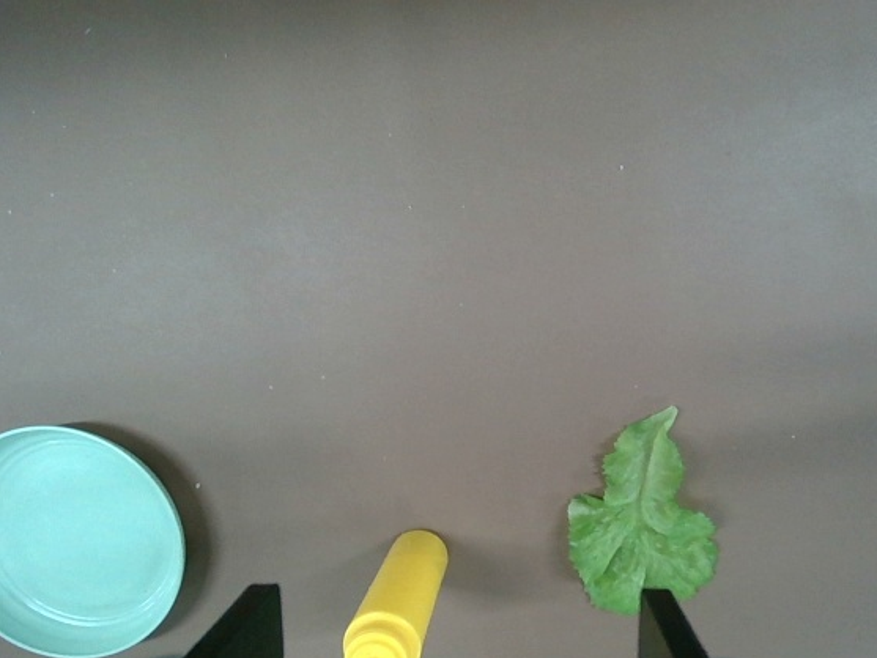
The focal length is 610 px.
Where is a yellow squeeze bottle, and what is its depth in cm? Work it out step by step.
Location: (384, 636)
Endpoints: (345, 635), (422, 643)
Size in pixels = sqrt((422 - 345)^2 + (643 - 635)^2) = 77 px
Physical size: about 4.6 cm
Distance from the camera = focal length * physical size / size in pixels = 610 * 4.6 / 77 = 36.4 cm
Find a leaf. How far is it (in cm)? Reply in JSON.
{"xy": [633, 542], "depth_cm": 47.8}
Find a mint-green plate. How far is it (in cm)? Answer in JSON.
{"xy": [90, 536], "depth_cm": 50.3}
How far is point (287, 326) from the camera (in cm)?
47.2
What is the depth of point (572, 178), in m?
0.446
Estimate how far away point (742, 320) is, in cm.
45.7
